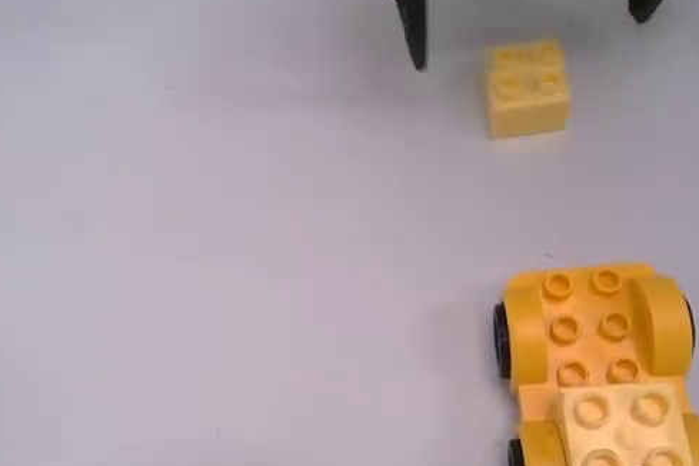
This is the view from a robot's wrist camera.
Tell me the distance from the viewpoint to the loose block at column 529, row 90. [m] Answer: 0.235 metres from the camera.
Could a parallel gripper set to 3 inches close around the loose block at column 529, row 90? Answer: Yes
